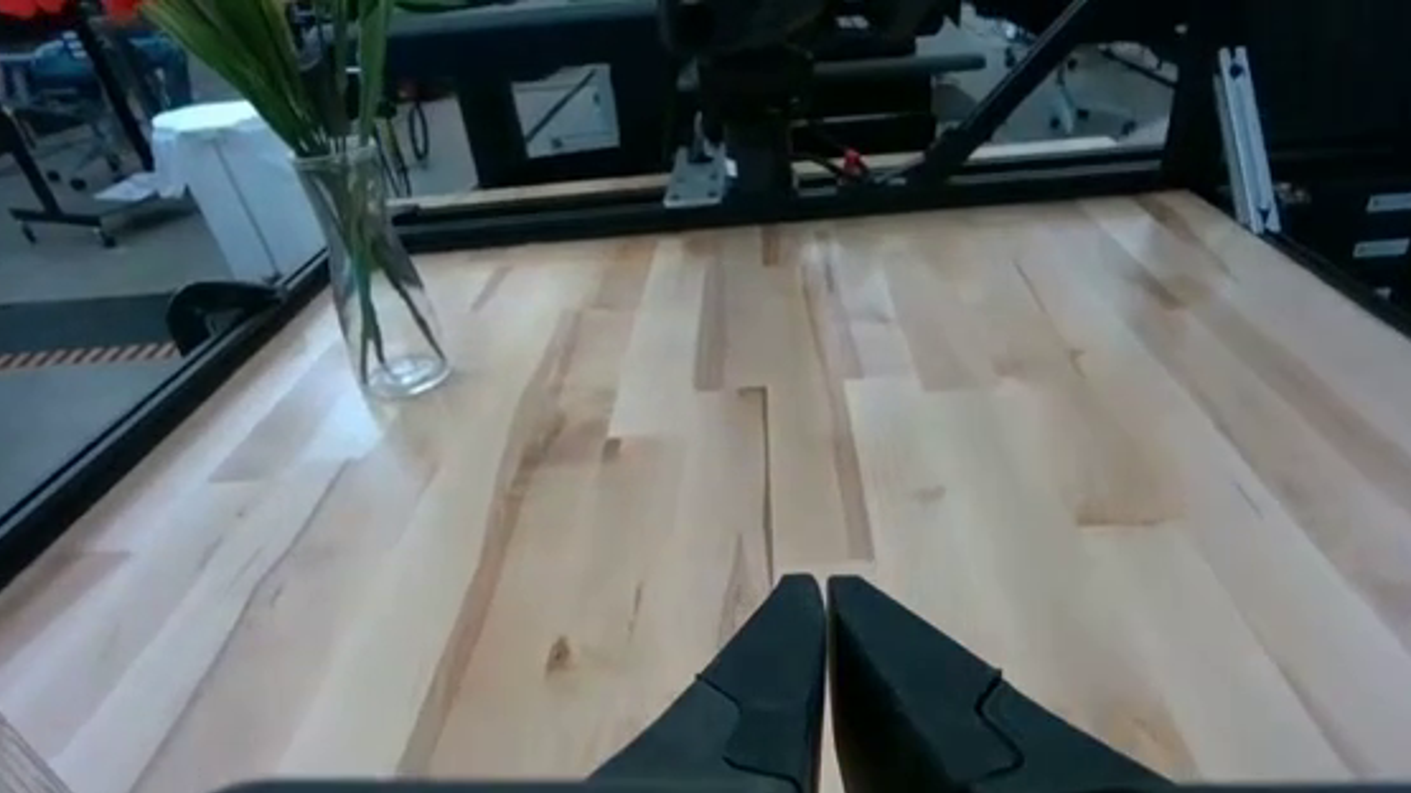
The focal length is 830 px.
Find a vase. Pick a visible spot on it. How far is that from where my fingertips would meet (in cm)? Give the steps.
Where the fingertips would meet: pixel (825, 608), depth ≈ 11.0 cm
Vase: pixel (377, 291), depth ≈ 49.0 cm
Forward = object depth - fingertip depth = 49.0 - 11.0 = 38.0 cm
Right of the fingertips ≈ -23.2 cm
Down from the fingertips ≈ -12.2 cm
Straight-line distance = √(forward² + right² + down²) = √(38.0² + (-23.2)² + (-12.2)²) = 46.2 cm
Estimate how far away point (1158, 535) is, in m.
0.34
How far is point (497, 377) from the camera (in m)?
0.52
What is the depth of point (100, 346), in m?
2.68
